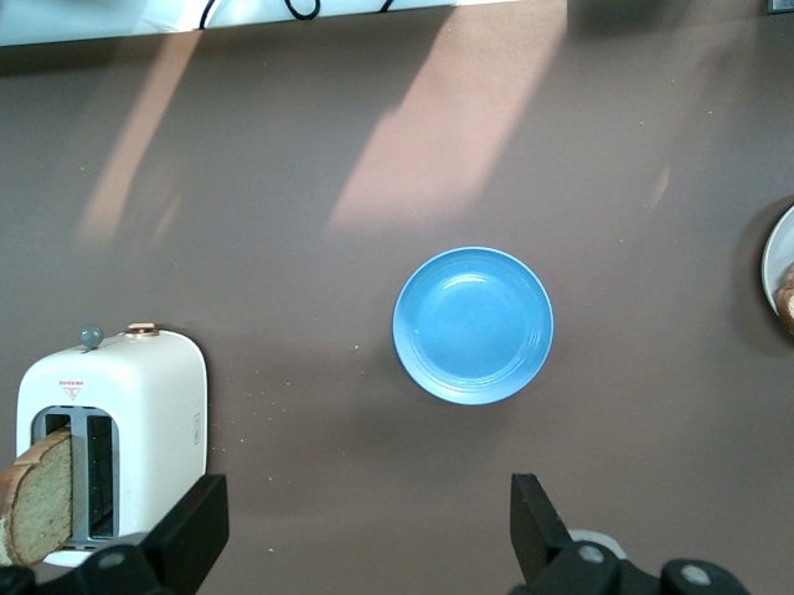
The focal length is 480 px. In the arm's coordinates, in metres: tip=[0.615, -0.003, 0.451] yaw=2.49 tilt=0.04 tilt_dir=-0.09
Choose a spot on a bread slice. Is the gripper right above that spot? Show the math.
Bread slice: pixel (37, 484)
Where the gripper would land: (404, 313)
Offset right in the picture ≈ -0.333 m
Offset up in the picture ≈ -0.129 m
Picture right, in the arm's axes = (cos(yaw), sin(yaw)) = (cos(2.49), sin(2.49)) = (-0.795, 0.606)
Picture up, in the arm's axes = (-sin(yaw), cos(yaw)) = (-0.606, -0.795)
Move = offset right × picture right + offset up × picture up = -0.333 × (-0.795, 0.606) + (-0.129) × (-0.606, -0.795) = (0.343, -0.099) m
Target = tip + move = (0.615, -0.003) + (0.343, -0.099) = (0.958, -0.102) m
Distance to move = √(0.343² + (-0.099)²) = 0.357 m
Lined up (within 0.02 m)? 0.357 ≥ 0.02, so no
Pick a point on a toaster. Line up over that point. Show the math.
Toaster: pixel (128, 393)
Where the gripper would land: (404, 313)
Offset right in the picture ≈ -0.270 m
Offset up in the picture ≈ -0.056 m
Picture right, in the arm's axes = (cos(yaw), sin(yaw)) = (cos(2.49), sin(2.49)) = (-0.795, 0.606)
Picture up, in the arm's axes = (-sin(yaw), cos(yaw)) = (-0.606, -0.795)
Move = offset right × picture right + offset up × picture up = -0.270 × (-0.795, 0.606) + (-0.056) × (-0.606, -0.795) = (0.249, -0.119) m
Target = tip + move = (0.615, -0.003) + (0.249, -0.119) = (0.864, -0.122) m
Distance to move = √(0.249² + (-0.119)²) = 0.276 m
Lined up already (within 0.02 m)? 0.276 ≥ 0.02, so no
